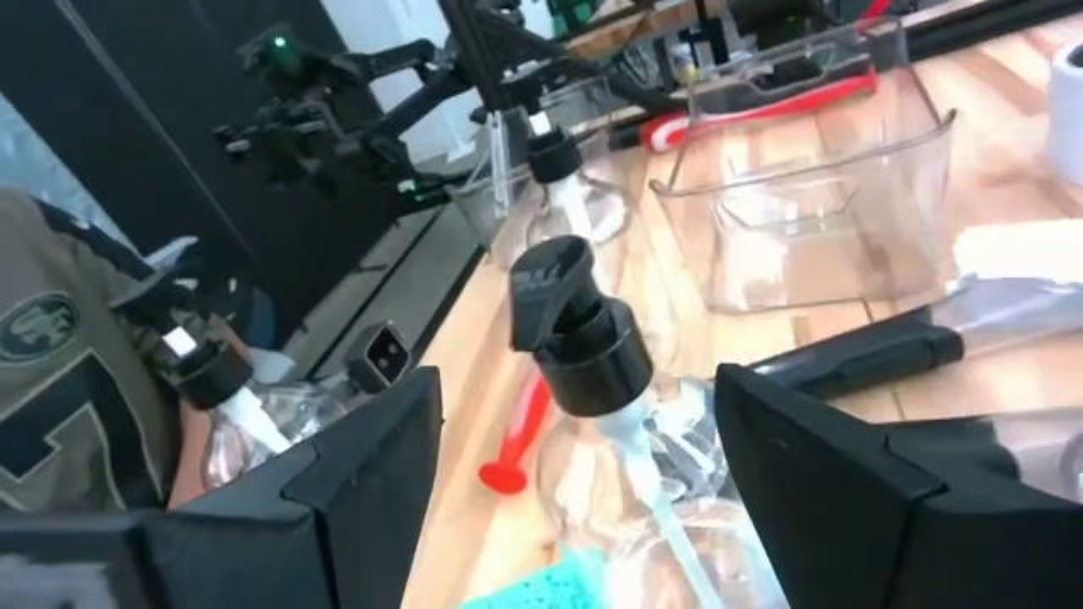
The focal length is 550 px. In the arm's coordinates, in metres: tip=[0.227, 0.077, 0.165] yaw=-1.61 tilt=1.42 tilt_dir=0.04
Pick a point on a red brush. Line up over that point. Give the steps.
Red brush: at (501, 474)
Spot straight below the gripper: below the picture
Error right in the picture ~ -0.112 m
Error up in the picture ~ 0.152 m
Picture right, in the arm's axes = (cos(yaw), sin(yaw)) = (cos(-1.61), sin(-1.61)) = (-0.039, -0.999)
Picture up, in the arm's axes = (-sin(yaw), cos(yaw)) = (0.999, -0.039)
Move = error right * picture right + error up * picture up = -0.112 * (-0.039, -0.999) + 0.152 * (0.999, -0.039) = (0.156, 0.106) m
New position = tip + move = (0.227, 0.077) + (0.156, 0.106) = (0.383, 0.183) m
Length of the move = sqrt(0.156**2 + 0.106**2) = 0.189 m
Lined up already (within 0.02 m)? 0.189 >= 0.02, so no
